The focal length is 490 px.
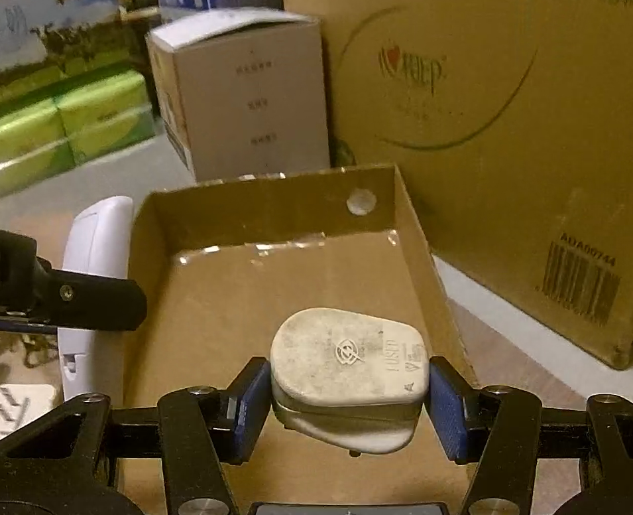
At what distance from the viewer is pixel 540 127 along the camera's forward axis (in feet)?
0.86

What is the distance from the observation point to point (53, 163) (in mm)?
614

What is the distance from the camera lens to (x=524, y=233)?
0.31 meters

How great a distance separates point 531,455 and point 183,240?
39.5cm

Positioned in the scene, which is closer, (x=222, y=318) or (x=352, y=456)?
(x=352, y=456)

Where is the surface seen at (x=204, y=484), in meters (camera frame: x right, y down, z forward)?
(-0.017, 0.033, 0.065)

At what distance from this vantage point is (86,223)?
184 millimetres

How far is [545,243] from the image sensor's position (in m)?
0.30

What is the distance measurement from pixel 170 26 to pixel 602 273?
0.44 metres

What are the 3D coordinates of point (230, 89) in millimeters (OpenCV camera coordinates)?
(-72, -139, 393)

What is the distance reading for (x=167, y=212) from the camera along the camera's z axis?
0.41 m

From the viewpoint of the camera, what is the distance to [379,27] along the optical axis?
13.55 inches

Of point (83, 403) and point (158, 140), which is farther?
point (158, 140)

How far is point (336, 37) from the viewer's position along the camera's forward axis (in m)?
0.40

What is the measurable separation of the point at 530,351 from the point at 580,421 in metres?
0.25

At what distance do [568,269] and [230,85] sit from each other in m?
0.30

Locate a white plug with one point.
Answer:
[349,362]

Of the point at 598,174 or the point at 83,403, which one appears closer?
the point at 83,403
